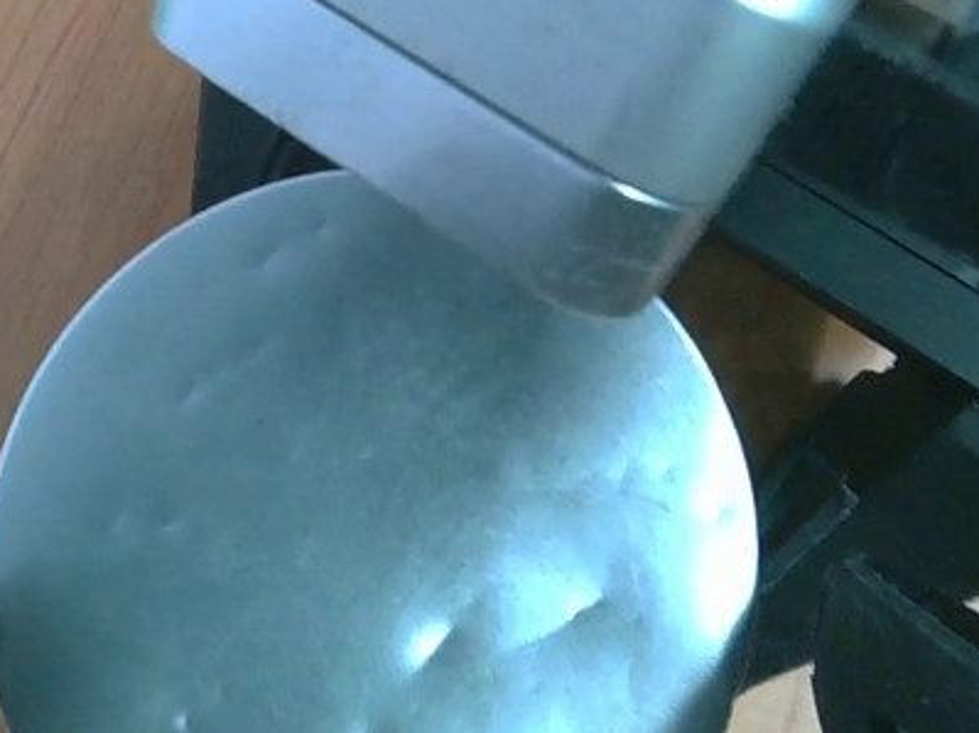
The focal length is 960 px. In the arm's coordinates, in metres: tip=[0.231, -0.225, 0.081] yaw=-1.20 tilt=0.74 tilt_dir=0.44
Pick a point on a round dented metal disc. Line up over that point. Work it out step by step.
Round dented metal disc: at (369, 540)
Going straight down, the gripper lands at: (409, 618)
Gap right in the picture ≈ -0.004 m
Gap up in the picture ≈ 0.008 m
Picture right, in the arm's axes = (cos(yaw), sin(yaw)) = (cos(-1.20), sin(-1.20)) = (0.362, -0.932)
Picture up, in the arm's axes = (-sin(yaw), cos(yaw)) = (0.932, 0.362)
Move = gap right · picture right + gap up · picture up = -0.004 · (0.362, -0.932) + 0.008 · (0.932, 0.362) = (0.006, 0.007) m
Target = tip + move = (0.231, -0.225) + (0.006, 0.007) = (0.237, -0.218) m
Distance to move = √(0.006² + 0.007²) = 0.009 m
Lined up already (within 0.02 m)? 0.009 < 0.02, so yes
